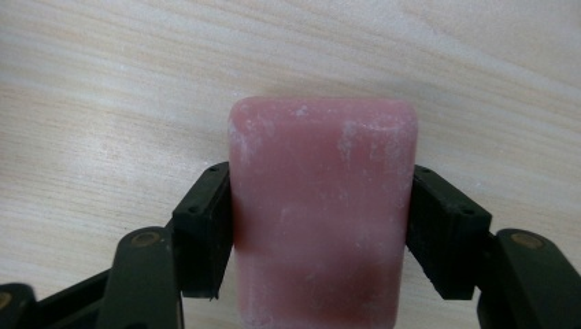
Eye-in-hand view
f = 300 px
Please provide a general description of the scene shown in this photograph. A pink rectangular block with rounded corners, resembling a bar of soap, is positioned between two black gripper fingers. Behind it is a pale surface with a light wood-grain pattern. The block has whitish marks on its surface.
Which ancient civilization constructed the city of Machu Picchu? Machu Picchu was constructed by the Inca civilization.
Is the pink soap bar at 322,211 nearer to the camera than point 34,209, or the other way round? pink soap bar at 322,211
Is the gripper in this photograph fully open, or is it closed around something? Closed around a pink block.
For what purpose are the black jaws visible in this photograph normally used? They are normally used to grasp and hold objects.
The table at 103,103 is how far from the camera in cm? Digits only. 10.7
